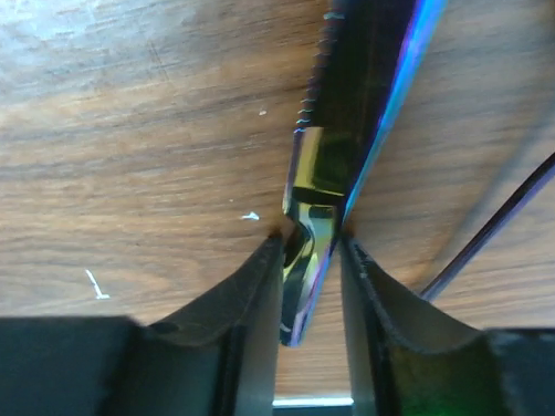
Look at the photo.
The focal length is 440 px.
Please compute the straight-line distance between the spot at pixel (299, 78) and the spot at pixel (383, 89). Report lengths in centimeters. 1.9 cm
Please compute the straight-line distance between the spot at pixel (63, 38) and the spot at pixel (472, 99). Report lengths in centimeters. 9.3 cm
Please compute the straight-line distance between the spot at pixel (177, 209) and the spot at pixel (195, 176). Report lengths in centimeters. 1.8 cm
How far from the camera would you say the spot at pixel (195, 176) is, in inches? 5.0 in
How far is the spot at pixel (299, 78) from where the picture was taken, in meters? 0.098 m
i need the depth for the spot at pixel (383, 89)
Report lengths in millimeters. 95 mm
